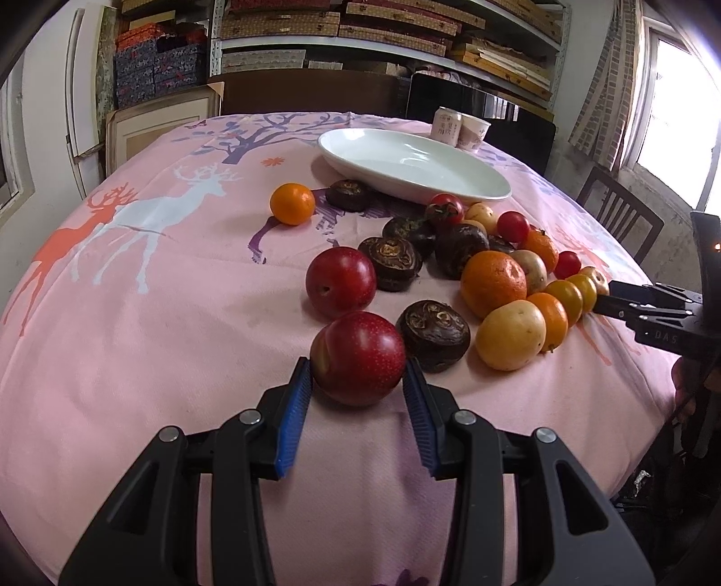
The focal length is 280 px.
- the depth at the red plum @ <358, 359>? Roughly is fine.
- About 10 cm
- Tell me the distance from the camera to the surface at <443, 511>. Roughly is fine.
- About 8 cm
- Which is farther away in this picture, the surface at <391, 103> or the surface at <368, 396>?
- The surface at <391, 103>
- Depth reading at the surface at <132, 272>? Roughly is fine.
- About 15 cm
